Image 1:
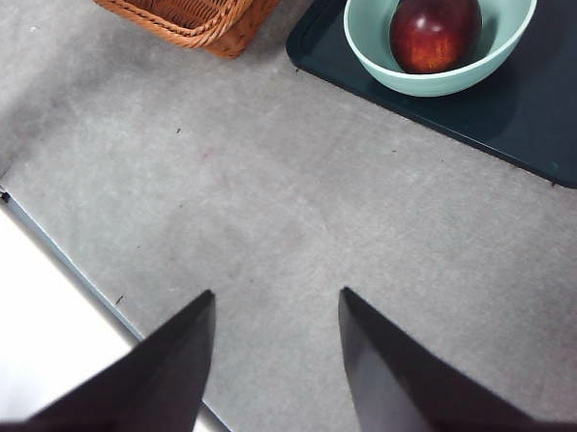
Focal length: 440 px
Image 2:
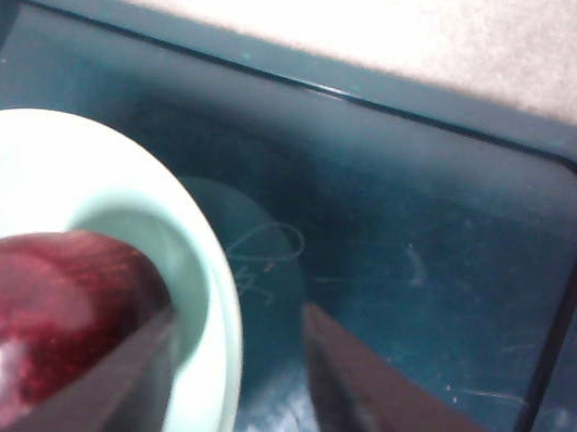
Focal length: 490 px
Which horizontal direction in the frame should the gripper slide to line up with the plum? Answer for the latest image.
Left
